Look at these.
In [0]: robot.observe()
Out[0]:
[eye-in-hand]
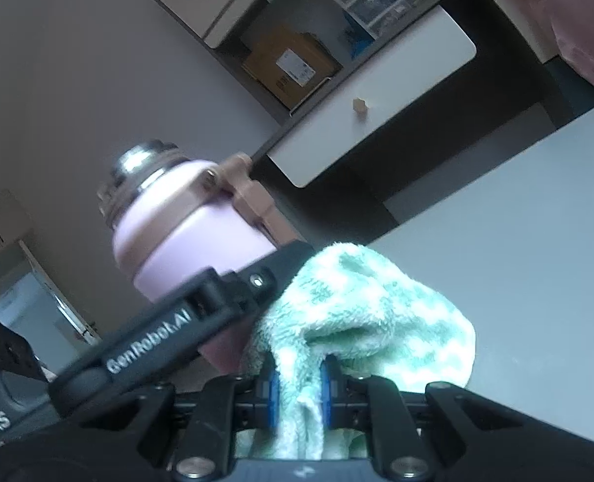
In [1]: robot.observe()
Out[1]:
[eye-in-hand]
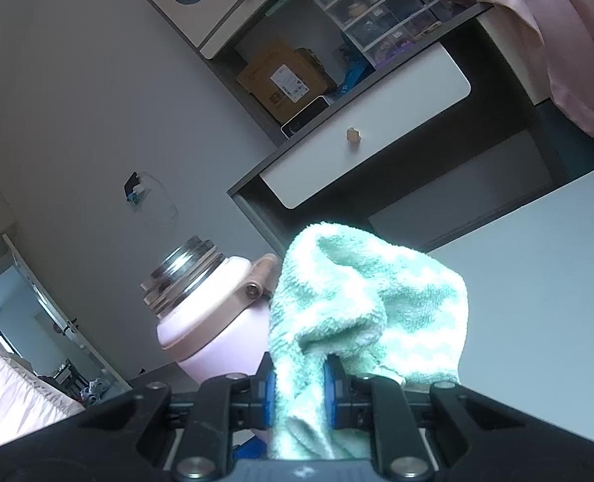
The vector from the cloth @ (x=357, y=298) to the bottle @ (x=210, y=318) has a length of 0.1 m.
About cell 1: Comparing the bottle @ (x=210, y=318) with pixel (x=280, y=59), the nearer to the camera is the bottle @ (x=210, y=318).
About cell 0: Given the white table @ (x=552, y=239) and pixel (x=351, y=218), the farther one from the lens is pixel (x=351, y=218).
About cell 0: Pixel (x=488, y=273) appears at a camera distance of 0.2 m.
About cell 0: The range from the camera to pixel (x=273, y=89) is 1.3 m.
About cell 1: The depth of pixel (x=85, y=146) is 2.1 m.
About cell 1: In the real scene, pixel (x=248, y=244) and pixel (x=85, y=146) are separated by 1.3 m, point to point.
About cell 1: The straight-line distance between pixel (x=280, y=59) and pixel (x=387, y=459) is 1.3 m.
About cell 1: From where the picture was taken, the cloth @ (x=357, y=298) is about 0.1 m away.
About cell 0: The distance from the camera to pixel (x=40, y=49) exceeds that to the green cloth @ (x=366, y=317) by 1.7 m.
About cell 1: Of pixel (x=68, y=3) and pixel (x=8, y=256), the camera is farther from pixel (x=8, y=256).
